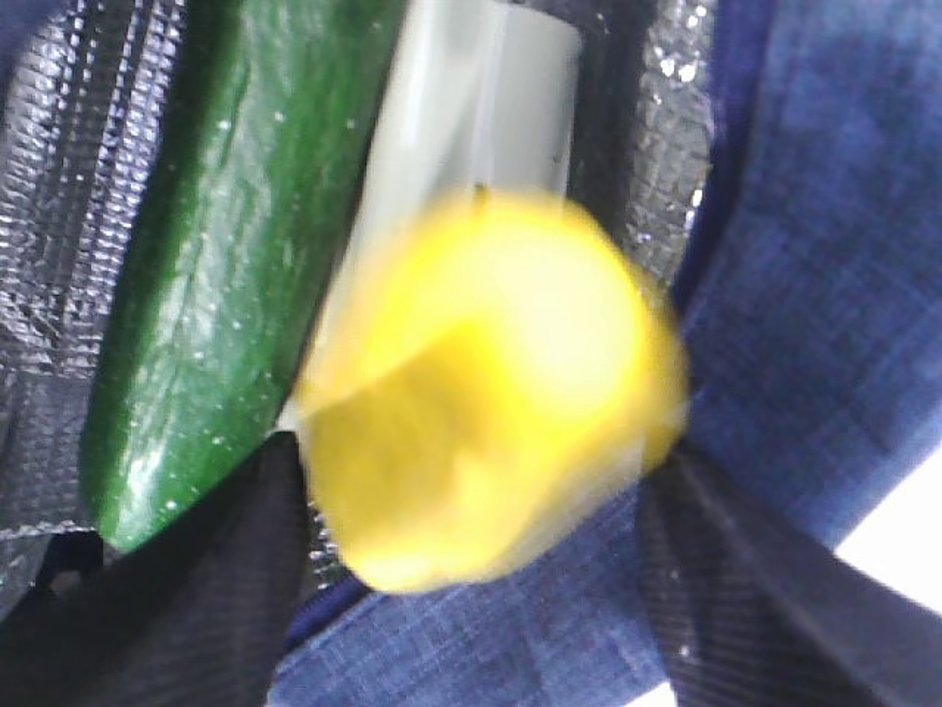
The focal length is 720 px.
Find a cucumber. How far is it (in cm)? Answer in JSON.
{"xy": [275, 92], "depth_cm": 13.9}
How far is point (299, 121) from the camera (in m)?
0.142
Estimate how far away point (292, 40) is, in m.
0.136
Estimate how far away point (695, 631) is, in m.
0.083
